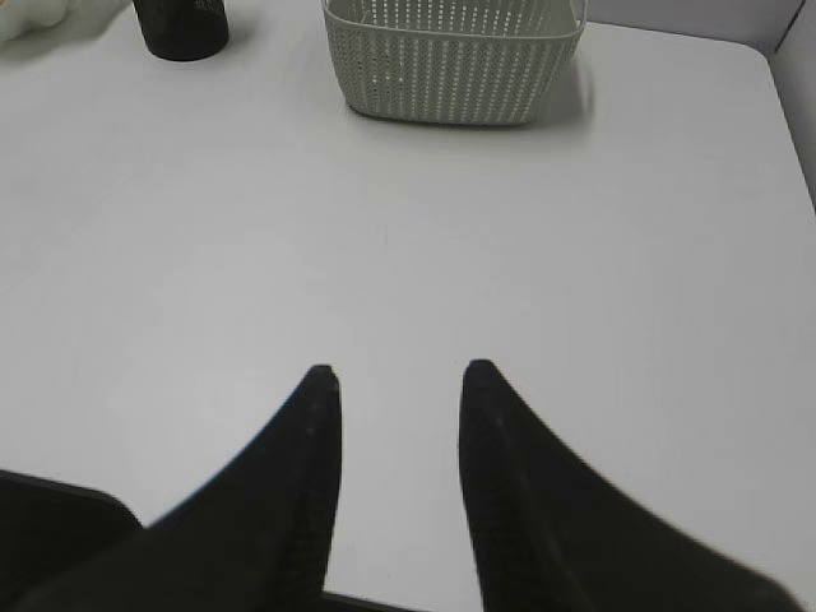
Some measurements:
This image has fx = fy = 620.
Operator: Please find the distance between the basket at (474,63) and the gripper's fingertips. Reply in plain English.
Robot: Straight-line range from the fingertips to the basket at (474,63): 0.414 metres.
